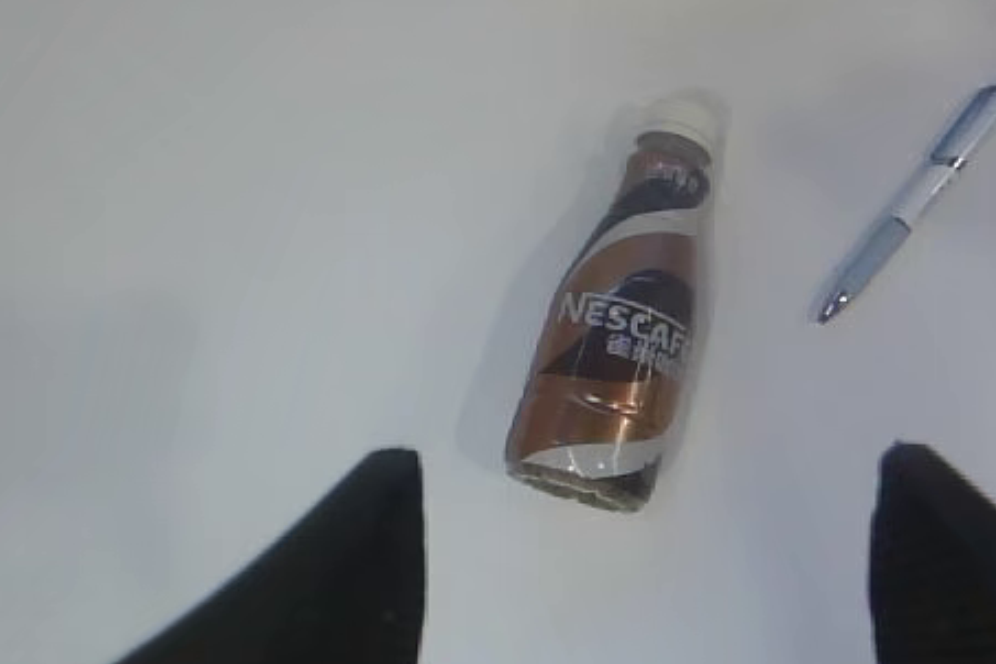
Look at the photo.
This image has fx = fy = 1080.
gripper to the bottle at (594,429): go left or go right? Confirmed: left.
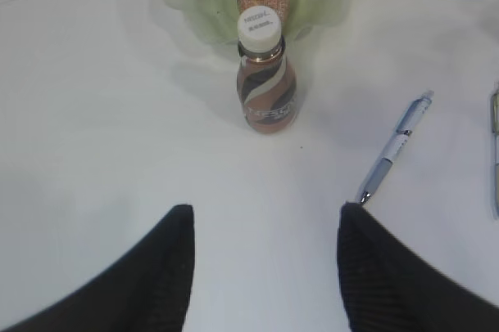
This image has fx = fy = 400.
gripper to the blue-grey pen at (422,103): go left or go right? Confirmed: right.
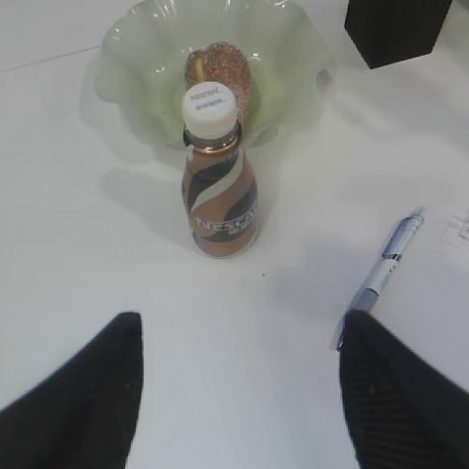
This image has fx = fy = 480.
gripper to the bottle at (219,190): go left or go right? Confirmed: left.
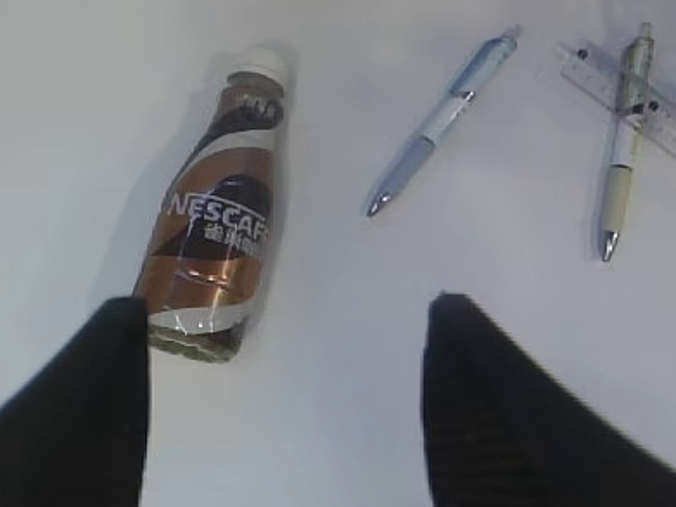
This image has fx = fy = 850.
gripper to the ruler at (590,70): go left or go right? Confirmed: right.
